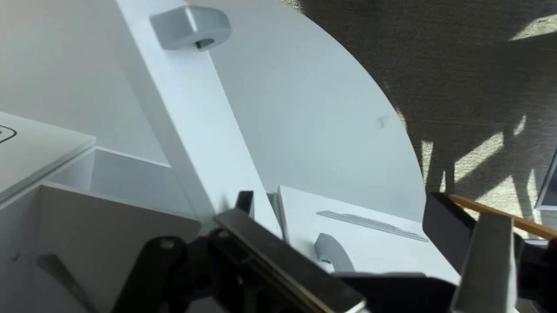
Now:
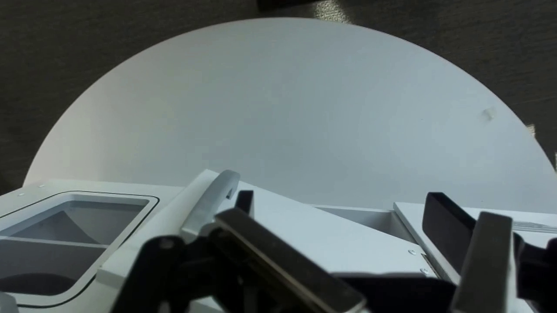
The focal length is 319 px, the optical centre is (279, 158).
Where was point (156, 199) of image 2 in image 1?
[12, 131]
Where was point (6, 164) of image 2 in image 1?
out of view
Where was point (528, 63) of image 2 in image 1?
[441, 88]
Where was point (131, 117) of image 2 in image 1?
[8, 31]
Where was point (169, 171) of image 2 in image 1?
[48, 105]
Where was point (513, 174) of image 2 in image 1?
[390, 180]
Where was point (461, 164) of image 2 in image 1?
[349, 161]
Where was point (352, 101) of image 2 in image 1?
[263, 78]
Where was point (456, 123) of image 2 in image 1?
[353, 123]
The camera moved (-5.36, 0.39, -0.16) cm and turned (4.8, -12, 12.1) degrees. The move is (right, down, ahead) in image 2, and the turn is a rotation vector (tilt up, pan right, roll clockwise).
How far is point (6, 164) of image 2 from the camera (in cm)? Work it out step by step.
Same point in image 1: out of view, so can't triangulate
Depth by eye ~ 139.2 cm
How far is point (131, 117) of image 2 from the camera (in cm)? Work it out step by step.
Same point in image 1: (8, 31)
Lens distortion: small
Corrected for the turn = (8, 31) rotated by (-4.8, 12, -12.1) degrees = (97, 119)
Disparity in x = 97 - 131 = -34 px
Pixels from centre = 97 - 279 = -182 px
Depth = (focal length * move right - pixels from centre * move ahead) / disparity = (319 * (-5.36) - (-182) * (-0.16)) / (-34) = (-1709.84 - 29.12) / (-34) = -1738.96 / (-34) = 51.1 cm
